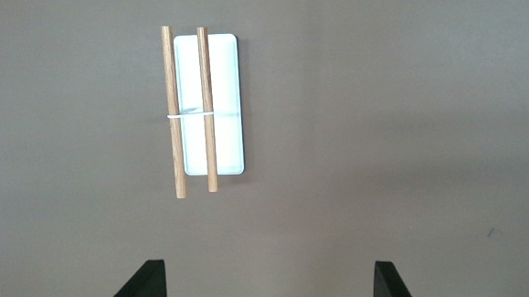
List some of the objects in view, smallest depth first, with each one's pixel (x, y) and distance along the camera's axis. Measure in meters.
wooden stick: [167, 43], 0.467 m
white rectangular tray: [223, 48], 0.595 m

